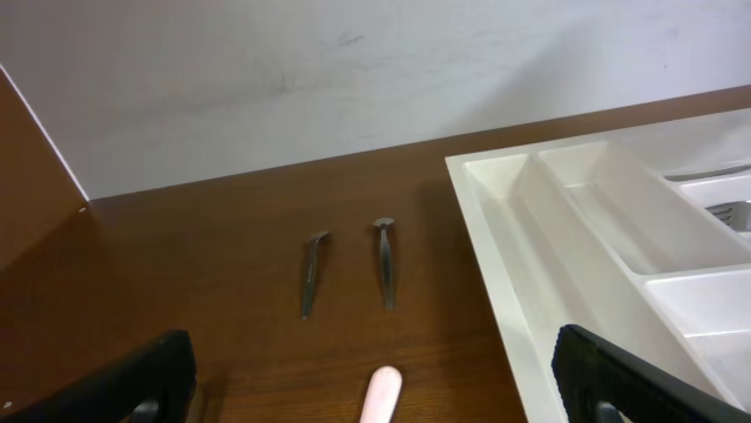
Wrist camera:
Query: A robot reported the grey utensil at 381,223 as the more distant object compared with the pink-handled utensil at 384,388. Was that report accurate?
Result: yes
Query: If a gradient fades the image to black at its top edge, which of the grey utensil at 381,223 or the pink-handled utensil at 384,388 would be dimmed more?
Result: the grey utensil
